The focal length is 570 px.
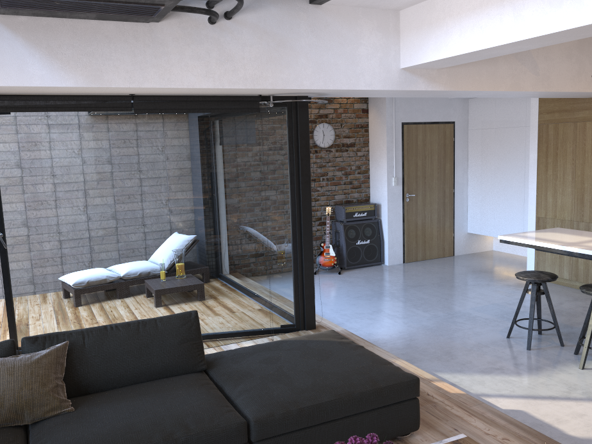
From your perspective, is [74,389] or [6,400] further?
[74,389]

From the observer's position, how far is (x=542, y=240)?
5.13 meters

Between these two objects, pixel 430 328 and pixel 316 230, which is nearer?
pixel 430 328

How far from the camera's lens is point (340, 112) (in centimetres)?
849

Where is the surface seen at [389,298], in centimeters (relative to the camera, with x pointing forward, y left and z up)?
(674, -112, -91)

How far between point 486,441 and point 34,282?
12.0 ft

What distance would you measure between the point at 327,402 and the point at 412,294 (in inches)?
166

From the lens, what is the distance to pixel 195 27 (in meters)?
3.86

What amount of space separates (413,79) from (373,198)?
13.8 feet

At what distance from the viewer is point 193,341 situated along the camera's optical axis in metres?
3.29

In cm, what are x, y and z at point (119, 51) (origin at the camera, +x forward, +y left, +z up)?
(367, 113, 109)

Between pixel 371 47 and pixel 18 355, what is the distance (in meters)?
3.28

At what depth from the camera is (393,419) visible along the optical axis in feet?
10.1

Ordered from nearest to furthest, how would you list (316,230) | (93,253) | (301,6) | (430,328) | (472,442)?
(472,442) → (301,6) → (93,253) → (430,328) → (316,230)

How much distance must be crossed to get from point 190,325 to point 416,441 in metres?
1.43

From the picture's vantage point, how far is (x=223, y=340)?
4989 millimetres

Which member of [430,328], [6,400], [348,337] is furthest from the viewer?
[430,328]

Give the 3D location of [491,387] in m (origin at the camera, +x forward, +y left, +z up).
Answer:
(4.21, -1.46, -1.24)

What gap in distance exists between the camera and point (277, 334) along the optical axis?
5.09 metres

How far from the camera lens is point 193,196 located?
4.81 meters

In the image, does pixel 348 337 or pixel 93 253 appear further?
pixel 348 337

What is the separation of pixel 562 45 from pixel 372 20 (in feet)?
6.95

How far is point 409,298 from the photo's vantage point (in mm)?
6738
